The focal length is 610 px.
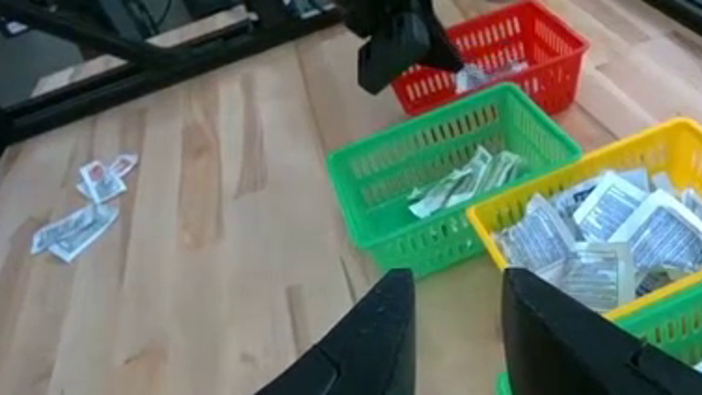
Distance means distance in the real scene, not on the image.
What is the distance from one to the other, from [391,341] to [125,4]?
6.051 feet

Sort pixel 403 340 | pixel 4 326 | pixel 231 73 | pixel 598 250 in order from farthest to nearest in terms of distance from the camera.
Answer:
pixel 231 73 > pixel 4 326 > pixel 598 250 > pixel 403 340

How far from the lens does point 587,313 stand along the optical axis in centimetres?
8.5

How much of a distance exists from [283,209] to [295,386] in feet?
1.427

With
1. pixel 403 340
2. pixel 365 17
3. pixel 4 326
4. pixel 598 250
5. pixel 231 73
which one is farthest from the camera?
pixel 231 73

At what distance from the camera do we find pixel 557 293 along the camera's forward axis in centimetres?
9.5

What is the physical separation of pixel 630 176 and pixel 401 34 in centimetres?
16.7

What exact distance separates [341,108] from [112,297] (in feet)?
0.847

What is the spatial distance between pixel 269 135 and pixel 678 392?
1.800 feet

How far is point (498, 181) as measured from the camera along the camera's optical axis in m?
0.400

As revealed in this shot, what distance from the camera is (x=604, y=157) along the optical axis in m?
0.341

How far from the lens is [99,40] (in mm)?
724

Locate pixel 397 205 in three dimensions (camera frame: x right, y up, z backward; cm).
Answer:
(3.6, -0.6, -45.3)

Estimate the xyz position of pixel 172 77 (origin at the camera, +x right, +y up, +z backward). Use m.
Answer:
(-0.211, 0.144, -0.748)

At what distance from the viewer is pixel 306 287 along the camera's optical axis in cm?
42.6

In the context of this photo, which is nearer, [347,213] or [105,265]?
[347,213]

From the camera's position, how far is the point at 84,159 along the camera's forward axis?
0.672 m

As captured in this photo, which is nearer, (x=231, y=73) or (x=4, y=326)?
(x=4, y=326)

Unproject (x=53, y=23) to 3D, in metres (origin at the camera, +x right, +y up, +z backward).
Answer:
(-0.329, 0.194, -0.707)

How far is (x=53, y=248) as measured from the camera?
1.849 feet

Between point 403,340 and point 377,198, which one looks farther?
point 377,198

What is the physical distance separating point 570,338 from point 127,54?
74.3 centimetres

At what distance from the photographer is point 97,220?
0.575 metres
